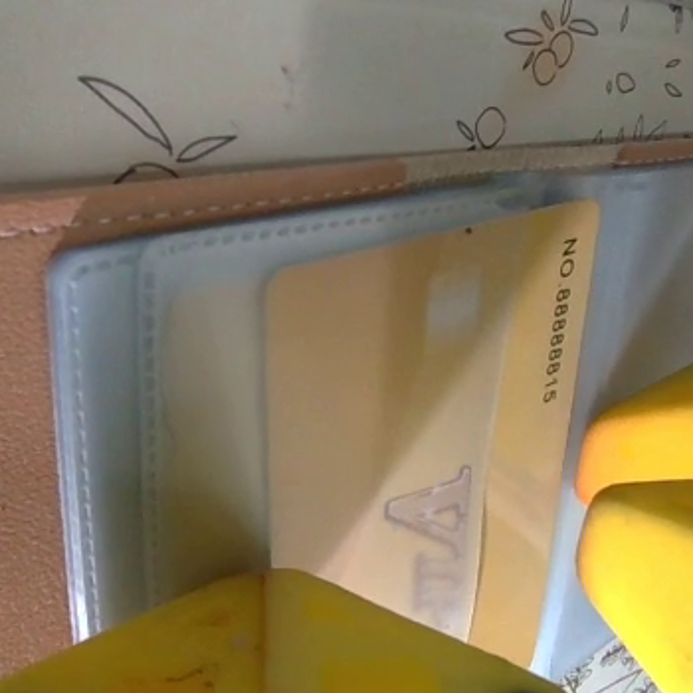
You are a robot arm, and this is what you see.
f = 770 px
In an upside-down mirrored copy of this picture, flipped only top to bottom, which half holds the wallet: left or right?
left
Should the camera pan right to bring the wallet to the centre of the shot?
no
